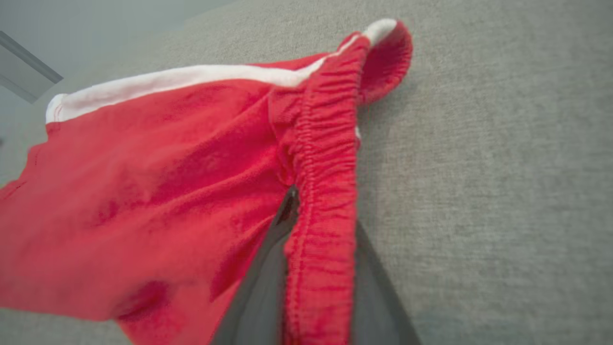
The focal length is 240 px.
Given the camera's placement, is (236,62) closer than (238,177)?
No

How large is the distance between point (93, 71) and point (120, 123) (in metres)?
0.266

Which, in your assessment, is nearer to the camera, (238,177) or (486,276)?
(486,276)

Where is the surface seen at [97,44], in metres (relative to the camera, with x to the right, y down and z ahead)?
(-0.645, -0.393, 0.701)

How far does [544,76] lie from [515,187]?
5.3 cm

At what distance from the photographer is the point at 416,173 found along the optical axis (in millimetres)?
90

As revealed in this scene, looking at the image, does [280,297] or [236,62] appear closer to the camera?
[280,297]

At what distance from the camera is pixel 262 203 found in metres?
0.097

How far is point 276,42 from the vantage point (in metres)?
0.168

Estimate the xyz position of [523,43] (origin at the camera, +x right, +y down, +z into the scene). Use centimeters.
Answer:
(9.9, -5.8, 10.3)

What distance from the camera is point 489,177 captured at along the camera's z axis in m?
0.082

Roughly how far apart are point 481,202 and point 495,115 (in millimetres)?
38

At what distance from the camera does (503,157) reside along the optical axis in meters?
0.083

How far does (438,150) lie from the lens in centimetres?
9.2

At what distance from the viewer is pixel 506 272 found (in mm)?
69

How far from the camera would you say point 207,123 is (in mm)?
112

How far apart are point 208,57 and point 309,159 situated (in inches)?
6.48

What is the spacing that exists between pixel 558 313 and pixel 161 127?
17.1 centimetres

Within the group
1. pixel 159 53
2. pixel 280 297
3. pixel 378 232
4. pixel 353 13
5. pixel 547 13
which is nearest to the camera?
pixel 280 297

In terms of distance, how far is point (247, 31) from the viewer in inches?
7.67

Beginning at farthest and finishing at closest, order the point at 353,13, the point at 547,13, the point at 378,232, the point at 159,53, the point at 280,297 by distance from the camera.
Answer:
the point at 159,53 → the point at 353,13 → the point at 547,13 → the point at 378,232 → the point at 280,297

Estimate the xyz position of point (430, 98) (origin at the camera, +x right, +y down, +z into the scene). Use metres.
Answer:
(0.055, -0.032, 0.104)

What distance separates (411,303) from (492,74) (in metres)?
0.100
